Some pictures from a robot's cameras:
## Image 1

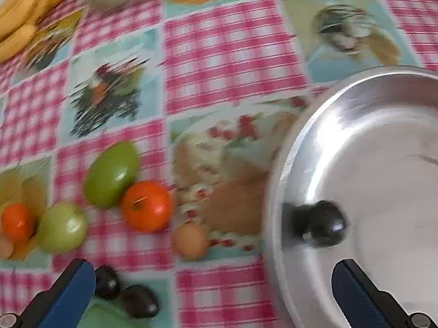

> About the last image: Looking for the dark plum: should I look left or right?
right
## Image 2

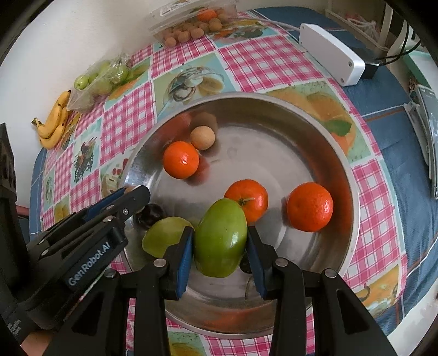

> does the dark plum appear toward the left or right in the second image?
left
